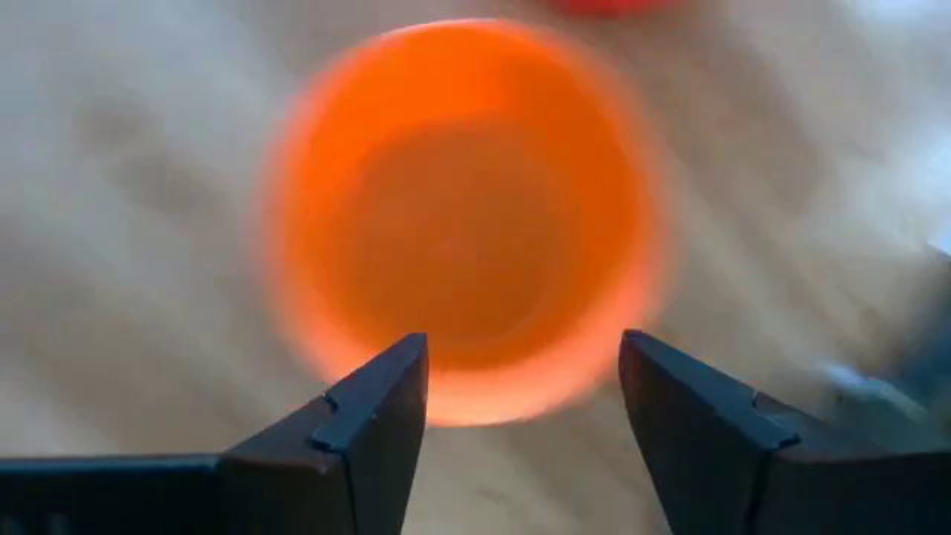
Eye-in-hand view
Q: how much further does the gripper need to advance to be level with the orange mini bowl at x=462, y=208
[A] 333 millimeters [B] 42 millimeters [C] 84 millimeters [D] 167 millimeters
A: [C]
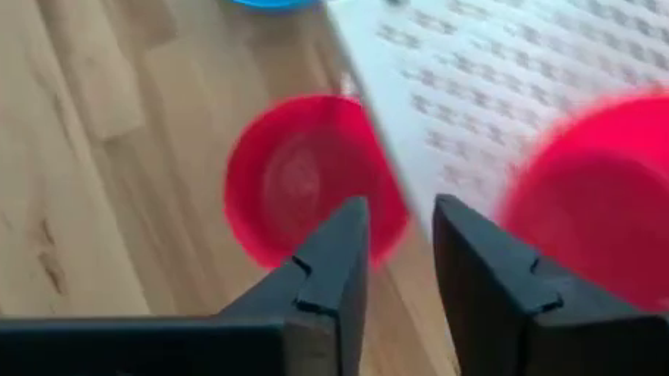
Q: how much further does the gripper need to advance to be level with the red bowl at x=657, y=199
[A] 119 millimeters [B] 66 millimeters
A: [B]
